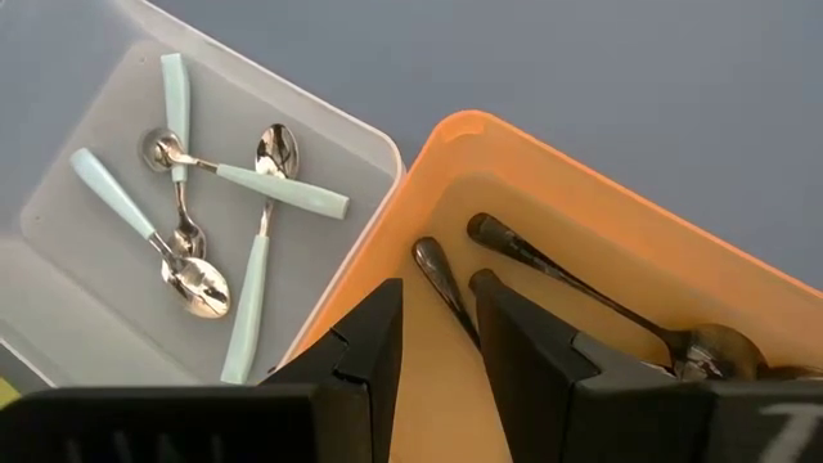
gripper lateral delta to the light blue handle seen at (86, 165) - 22.9 centimetres to the left.
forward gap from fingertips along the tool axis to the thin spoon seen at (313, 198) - 14.3 centimetres.
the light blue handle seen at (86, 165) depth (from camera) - 27.7 centimetres.
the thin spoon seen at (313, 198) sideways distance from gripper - 6.9 centimetres to the left.
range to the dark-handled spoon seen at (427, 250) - 23.5 centimetres.
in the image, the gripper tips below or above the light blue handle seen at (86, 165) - Below.
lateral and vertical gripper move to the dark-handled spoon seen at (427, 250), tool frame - 0.2 centimetres to the left / 3.7 centimetres down.
